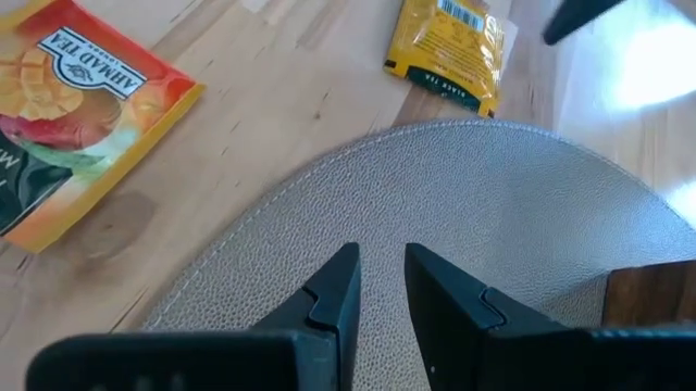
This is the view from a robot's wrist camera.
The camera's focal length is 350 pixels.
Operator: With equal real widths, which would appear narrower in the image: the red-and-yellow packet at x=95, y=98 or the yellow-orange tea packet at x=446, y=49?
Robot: the yellow-orange tea packet
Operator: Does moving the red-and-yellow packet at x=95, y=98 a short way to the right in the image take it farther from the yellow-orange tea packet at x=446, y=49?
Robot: no
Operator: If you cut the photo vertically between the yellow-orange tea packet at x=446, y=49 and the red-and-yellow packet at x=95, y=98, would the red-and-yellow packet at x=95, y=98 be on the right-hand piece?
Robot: no
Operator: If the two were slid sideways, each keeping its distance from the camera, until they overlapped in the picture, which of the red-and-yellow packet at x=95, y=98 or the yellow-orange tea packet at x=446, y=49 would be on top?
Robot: the red-and-yellow packet
